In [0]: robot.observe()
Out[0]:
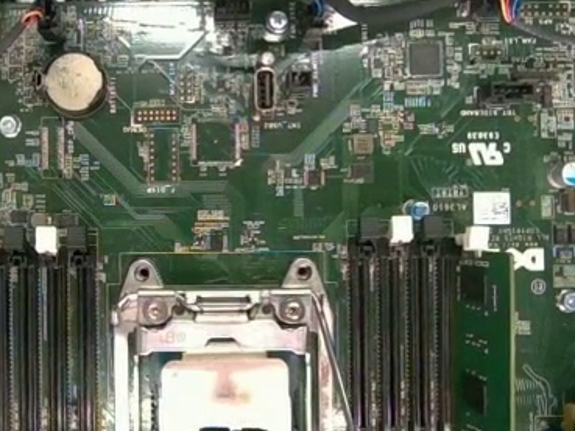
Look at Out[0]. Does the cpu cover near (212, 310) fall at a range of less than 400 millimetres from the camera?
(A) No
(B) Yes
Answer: (B)
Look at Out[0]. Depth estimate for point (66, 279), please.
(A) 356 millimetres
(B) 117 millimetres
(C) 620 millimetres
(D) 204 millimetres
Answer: (D)
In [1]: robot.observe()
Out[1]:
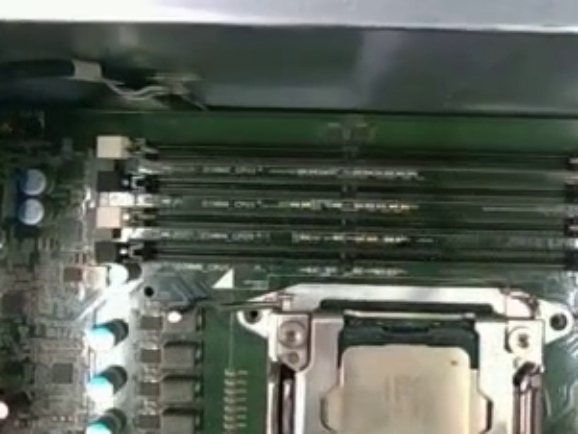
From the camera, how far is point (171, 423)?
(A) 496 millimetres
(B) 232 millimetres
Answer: (B)
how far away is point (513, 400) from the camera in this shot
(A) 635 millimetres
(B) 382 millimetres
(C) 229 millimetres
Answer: (C)
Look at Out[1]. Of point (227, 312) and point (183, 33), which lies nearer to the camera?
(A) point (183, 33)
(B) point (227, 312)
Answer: (A)
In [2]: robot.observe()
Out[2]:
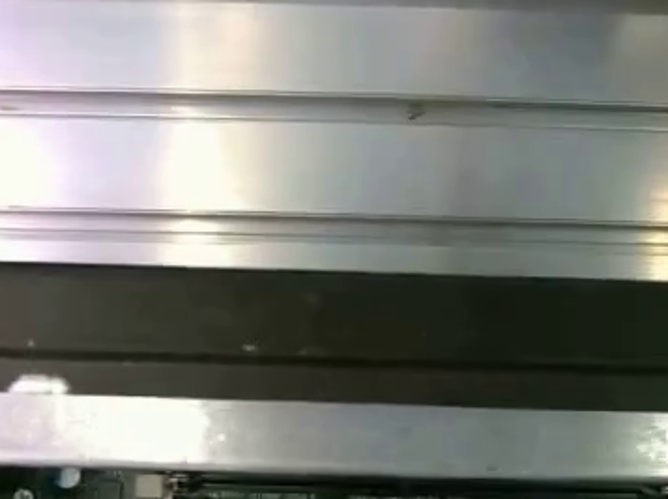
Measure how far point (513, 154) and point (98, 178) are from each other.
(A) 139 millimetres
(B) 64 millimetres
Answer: (A)
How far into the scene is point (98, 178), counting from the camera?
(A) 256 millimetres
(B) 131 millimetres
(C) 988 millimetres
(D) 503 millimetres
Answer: (A)
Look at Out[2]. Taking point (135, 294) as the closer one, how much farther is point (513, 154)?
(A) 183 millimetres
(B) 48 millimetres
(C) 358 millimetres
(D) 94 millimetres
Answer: (A)
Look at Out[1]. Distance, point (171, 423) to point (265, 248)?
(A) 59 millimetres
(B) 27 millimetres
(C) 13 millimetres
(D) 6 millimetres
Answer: (A)
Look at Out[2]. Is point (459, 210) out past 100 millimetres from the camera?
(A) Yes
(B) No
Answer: (A)
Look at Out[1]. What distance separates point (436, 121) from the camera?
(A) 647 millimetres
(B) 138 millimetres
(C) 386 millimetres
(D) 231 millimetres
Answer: (D)
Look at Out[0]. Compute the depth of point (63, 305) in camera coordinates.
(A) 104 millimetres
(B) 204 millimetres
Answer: (B)
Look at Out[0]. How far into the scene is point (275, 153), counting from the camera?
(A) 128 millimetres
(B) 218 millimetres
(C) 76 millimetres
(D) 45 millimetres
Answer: (B)
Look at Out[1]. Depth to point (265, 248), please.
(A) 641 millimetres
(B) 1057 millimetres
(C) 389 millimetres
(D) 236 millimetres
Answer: (D)
